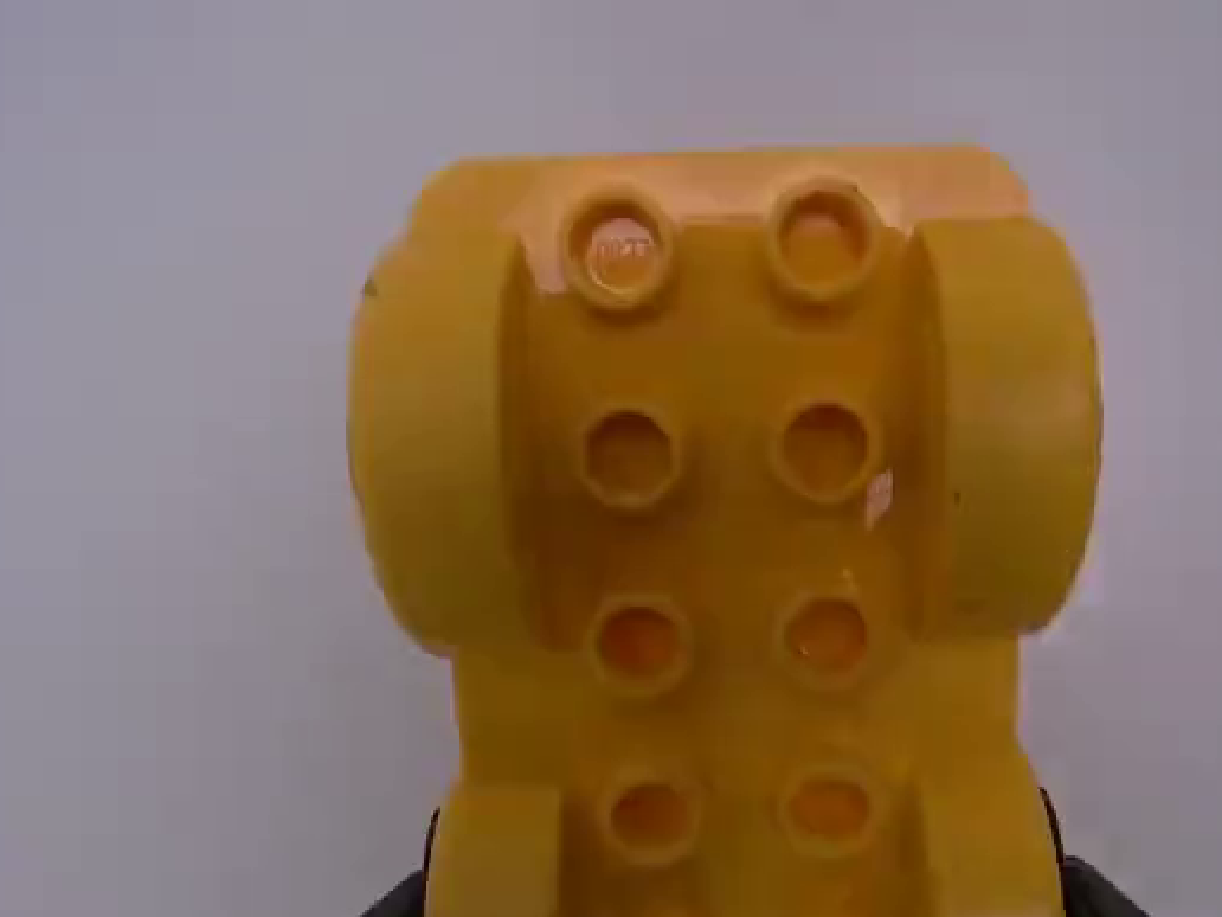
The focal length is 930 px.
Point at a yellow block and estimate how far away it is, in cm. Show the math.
Position in the image: (728, 432)
Edges: (422, 643), (1017, 643)
Size in pixels = 1017 - 422 = 595 px
Physical size ≈ 5.2 cm
Distance = focal length * physical size / size in pixels = 930 * 5.2 / 595 = 8.1 cm
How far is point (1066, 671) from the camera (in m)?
0.163
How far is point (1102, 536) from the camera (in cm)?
16.0
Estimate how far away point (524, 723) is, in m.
0.083
